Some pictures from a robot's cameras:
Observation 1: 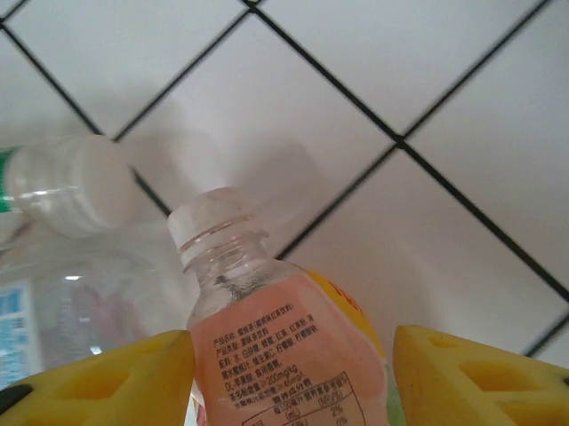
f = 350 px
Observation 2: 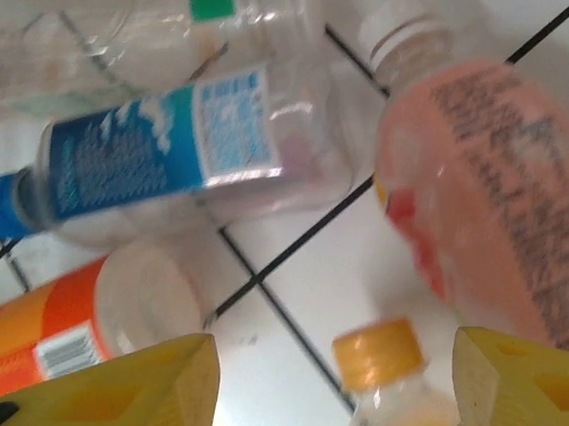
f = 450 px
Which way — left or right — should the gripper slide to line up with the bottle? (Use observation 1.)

Left

